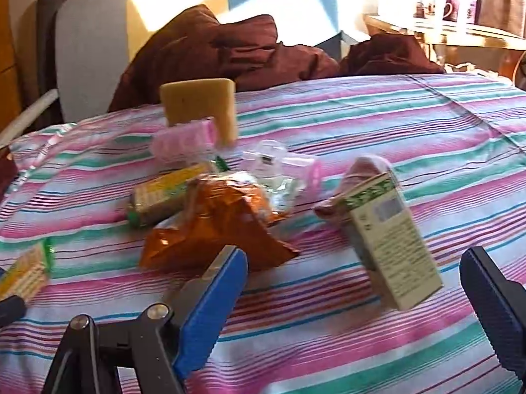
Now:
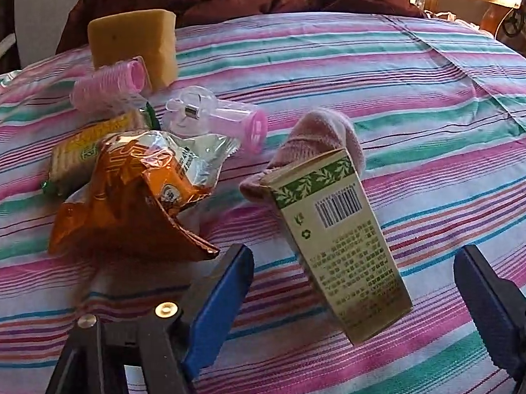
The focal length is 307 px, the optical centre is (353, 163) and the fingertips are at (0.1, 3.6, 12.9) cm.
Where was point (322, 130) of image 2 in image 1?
[370, 168]
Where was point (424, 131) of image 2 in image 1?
[449, 169]
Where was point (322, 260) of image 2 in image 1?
[379, 245]
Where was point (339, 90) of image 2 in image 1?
[376, 143]
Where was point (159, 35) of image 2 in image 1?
[226, 100]
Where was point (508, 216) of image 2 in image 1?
[521, 228]
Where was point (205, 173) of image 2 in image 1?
[283, 204]
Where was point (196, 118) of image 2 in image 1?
[271, 164]
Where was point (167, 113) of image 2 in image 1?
[244, 162]
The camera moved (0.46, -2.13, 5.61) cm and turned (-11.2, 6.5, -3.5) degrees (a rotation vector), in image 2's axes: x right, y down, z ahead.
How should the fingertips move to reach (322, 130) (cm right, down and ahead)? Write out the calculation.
In image 1: (370, 168)
Lens distortion: small
Without the rotation = (370, 168) rotated by (11.2, -6.5, 3.5) degrees = (337, 107)
Shift in y = 107 - 130 = -23 px
Pixels from centre = 107 - 163 = -56 px
Depth = (focal length * move down - pixels from centre * move ahead) / shift = (307 * (-2.13) - (-56) * 5.61) / (-23) = (-653.91 - (-314.16)) / (-23) = -339.75 / (-23) = 14.8 cm
Right of the camera = (x - centre x) * depth / focal length = (322 - 353) * 14.8 / 307 = -1.5 cm
Down from the camera = (y - centre y) * depth / focal length = (130 - 163) * 14.8 / 307 = -1.6 cm
Offset = (right, down, depth) - fingertips = (-1.5, -1.6, 14.8) - (0.1, 3.6, 12.9) = (-1.6, -5.2, 1.9) cm
Is that point where the fingertips would close? no
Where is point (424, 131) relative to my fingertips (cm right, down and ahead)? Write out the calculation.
In image 1: (449, 169)
Lens distortion: too large to triangulate
Depth by eye ≈ 24.8 cm
Right of the camera ≈ 5.9 cm
Down from the camera ≈ -2.7 cm
Offset = (right, down, depth) - fingertips = (5.9, -2.7, 24.8) - (0.1, 3.6, 12.9) = (5.8, -6.3, 11.9) cm
Is that point where the fingertips would close? no
